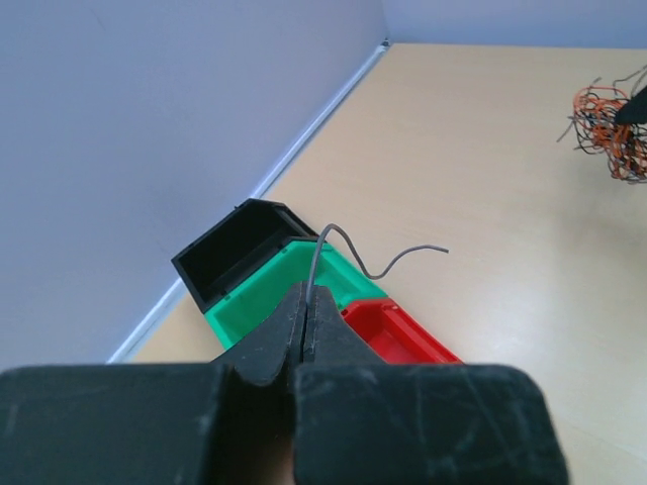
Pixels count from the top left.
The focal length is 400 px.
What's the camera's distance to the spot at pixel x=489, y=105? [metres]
0.641 metres.
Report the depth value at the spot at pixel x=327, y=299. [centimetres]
It's 12.4 centimetres away.
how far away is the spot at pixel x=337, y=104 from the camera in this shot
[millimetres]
It's 784 millimetres away.
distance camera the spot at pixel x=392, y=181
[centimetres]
Approximately 60.7 centimetres.
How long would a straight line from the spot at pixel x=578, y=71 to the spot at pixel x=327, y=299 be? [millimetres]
708 millimetres
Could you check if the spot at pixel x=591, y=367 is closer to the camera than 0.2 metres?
nope
